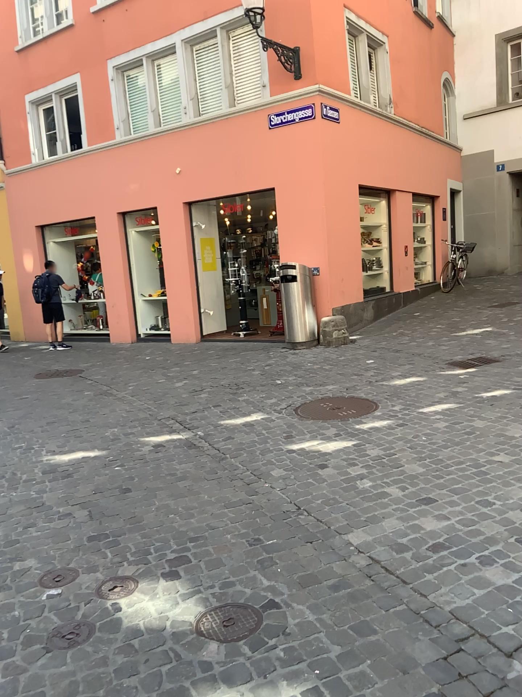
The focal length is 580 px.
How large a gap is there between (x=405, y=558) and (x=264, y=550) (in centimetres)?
65

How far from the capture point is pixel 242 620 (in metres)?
2.20

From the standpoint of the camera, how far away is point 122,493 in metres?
3.60

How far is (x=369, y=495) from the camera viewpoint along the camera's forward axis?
3.27m

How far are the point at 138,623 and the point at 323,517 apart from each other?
117 cm

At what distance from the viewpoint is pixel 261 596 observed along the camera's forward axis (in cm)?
236

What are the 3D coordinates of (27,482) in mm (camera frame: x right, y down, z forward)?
(-1581, 911, 3912)

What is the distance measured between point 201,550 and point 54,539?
2.64 ft

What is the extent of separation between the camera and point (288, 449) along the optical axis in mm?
4230

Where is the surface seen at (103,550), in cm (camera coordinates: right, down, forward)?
(-77, 99, 284)

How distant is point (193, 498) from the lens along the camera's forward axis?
3.45 meters

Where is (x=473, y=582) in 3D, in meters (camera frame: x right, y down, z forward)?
(0.85, 0.94, 2.33)

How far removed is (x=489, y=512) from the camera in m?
2.88

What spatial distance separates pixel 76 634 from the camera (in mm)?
2178

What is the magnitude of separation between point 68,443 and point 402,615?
3363 millimetres

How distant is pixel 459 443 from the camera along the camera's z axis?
390cm
